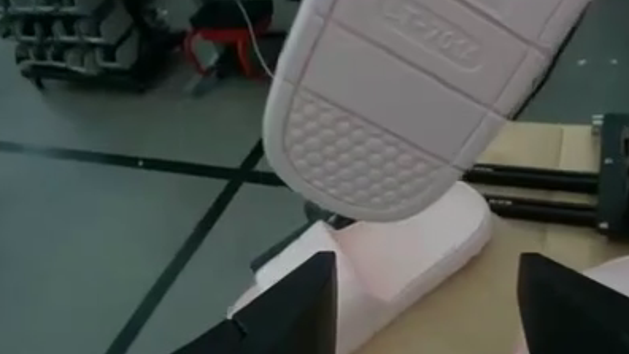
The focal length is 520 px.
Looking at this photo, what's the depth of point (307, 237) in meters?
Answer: 0.41
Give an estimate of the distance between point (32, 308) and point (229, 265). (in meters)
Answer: 0.75
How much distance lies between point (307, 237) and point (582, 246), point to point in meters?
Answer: 0.34
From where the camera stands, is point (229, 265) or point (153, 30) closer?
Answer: point (229, 265)
